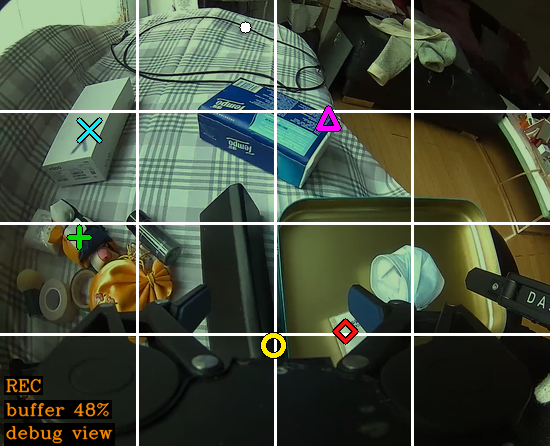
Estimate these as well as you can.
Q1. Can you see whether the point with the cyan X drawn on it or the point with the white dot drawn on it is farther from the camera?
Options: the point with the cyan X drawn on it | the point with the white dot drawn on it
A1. the point with the white dot drawn on it

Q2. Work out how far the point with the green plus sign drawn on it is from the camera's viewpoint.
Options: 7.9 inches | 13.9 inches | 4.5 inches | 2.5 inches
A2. 7.9 inches

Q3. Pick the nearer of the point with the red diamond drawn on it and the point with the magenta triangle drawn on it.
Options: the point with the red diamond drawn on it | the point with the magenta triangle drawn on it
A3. the point with the red diamond drawn on it

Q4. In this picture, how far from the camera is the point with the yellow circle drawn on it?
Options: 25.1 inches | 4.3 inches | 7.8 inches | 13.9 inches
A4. 7.8 inches

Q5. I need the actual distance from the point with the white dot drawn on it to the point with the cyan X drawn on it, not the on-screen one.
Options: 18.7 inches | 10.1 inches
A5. 18.7 inches

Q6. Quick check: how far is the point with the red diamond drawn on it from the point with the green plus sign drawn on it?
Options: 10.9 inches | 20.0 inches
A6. 10.9 inches

